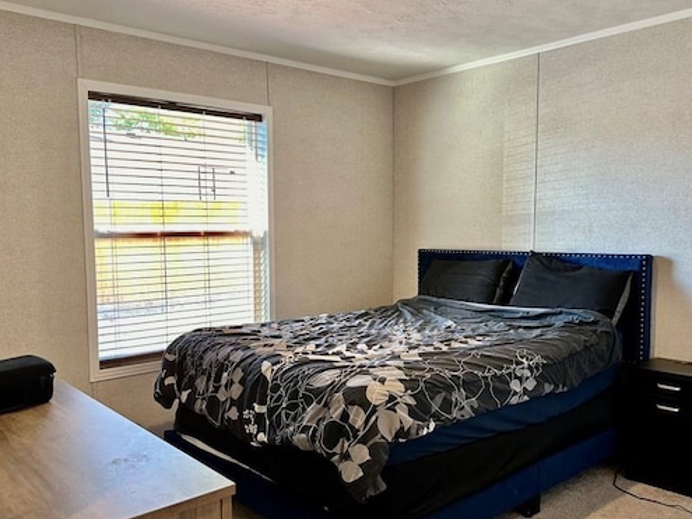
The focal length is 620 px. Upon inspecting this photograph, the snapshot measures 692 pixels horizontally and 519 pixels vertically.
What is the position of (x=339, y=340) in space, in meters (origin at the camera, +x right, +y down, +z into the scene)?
(-0.04, 0.42, 3.17)

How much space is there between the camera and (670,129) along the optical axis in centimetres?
356

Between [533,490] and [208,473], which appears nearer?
[208,473]

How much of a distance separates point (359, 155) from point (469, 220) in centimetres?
100

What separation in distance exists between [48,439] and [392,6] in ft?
8.96

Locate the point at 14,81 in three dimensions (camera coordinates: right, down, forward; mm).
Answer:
(-1743, -932, 3277)

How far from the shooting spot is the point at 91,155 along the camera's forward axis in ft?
11.7

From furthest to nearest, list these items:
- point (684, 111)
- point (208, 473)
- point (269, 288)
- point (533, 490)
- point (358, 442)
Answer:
point (269, 288)
point (684, 111)
point (533, 490)
point (358, 442)
point (208, 473)

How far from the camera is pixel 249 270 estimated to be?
4289 mm

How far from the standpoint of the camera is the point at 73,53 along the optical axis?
11.4 feet

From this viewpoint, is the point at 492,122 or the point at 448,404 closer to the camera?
the point at 448,404

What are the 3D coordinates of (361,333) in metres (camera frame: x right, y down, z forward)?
(0.08, 0.40, 3.38)

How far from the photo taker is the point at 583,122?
12.9 feet

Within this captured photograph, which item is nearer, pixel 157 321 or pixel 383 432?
pixel 383 432

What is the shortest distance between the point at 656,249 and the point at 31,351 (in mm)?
3552

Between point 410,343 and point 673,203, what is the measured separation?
5.70ft

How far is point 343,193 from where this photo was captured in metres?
4.80

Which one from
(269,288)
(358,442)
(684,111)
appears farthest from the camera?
(269,288)

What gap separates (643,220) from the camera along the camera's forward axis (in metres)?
3.67

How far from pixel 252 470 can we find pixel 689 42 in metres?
3.19

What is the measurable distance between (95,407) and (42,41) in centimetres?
243

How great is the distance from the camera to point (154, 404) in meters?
3.83

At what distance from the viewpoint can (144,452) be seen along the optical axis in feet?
4.60
